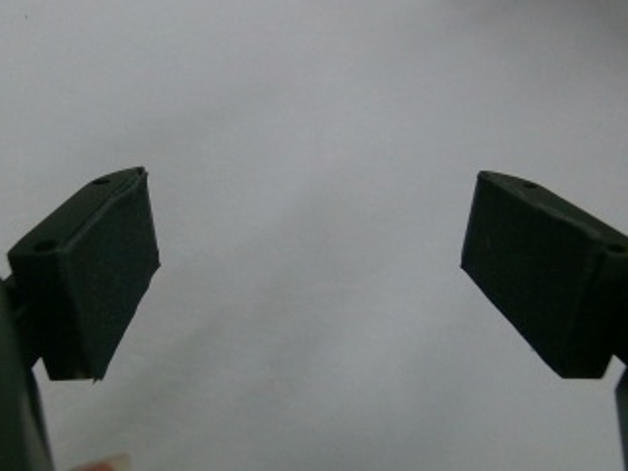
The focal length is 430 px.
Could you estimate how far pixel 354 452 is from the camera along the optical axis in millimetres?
145

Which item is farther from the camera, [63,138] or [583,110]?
[583,110]

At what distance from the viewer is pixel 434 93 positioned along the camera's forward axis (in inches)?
8.81

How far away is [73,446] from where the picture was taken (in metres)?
0.127

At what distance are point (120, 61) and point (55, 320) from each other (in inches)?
6.43

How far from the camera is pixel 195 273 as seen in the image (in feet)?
0.522

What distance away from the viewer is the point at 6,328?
5.9cm

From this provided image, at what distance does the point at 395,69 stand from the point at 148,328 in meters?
0.175

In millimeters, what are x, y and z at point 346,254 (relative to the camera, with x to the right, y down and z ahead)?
(13, 8, 176)

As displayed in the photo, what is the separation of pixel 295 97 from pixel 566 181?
5.48 inches

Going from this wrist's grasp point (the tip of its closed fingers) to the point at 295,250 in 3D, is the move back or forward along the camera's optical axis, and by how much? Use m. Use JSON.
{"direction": "forward", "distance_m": 0.064}

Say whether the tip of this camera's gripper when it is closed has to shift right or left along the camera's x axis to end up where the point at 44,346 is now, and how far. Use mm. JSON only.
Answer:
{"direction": "left", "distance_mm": 45}

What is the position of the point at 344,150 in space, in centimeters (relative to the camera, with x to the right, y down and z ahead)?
(1.4, -3.9, 19.7)

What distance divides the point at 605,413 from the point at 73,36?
0.280 meters

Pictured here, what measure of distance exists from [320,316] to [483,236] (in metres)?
0.077

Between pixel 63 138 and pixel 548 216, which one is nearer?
pixel 548 216

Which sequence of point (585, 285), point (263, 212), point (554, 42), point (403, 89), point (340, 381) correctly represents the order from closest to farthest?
point (585, 285)
point (340, 381)
point (263, 212)
point (403, 89)
point (554, 42)

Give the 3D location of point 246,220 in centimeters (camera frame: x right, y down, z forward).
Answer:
(-2.8, -0.6, 17.3)

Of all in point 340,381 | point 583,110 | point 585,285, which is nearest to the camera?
point 585,285

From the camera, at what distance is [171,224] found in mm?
165

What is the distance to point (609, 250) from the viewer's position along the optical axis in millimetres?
75

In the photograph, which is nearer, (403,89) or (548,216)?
(548,216)

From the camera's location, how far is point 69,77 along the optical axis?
184 mm

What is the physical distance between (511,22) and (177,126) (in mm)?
210

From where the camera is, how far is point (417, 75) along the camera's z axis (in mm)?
227

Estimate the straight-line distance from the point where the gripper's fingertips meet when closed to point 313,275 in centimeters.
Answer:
6.4

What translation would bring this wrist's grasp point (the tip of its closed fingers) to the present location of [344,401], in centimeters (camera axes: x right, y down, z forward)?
(1.3, 6.3, 4.3)
